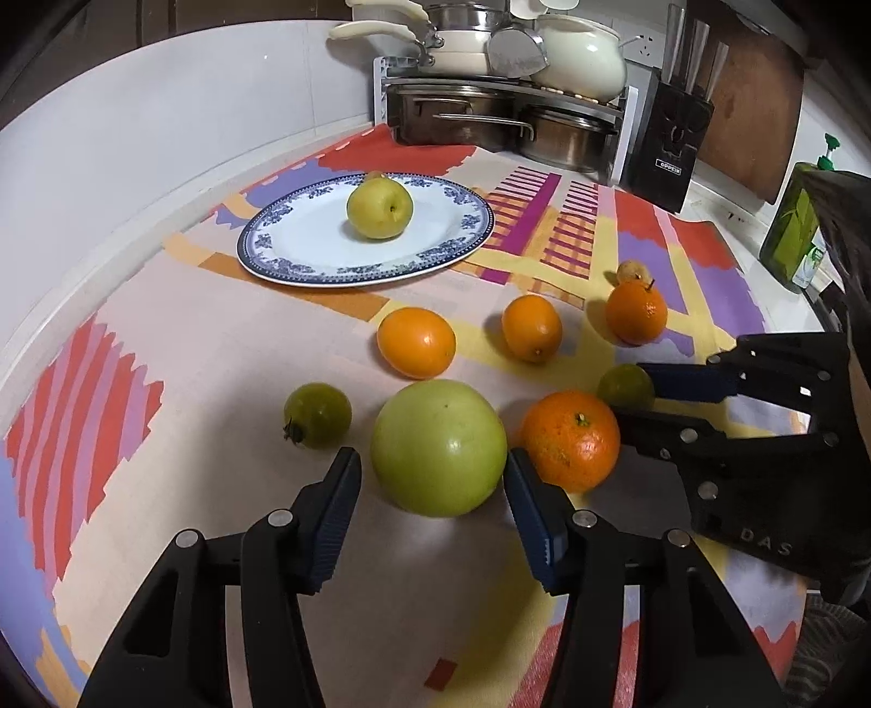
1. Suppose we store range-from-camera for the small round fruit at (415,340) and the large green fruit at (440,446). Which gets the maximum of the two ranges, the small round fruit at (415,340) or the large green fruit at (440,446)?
the small round fruit
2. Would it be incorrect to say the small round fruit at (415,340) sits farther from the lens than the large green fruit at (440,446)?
no
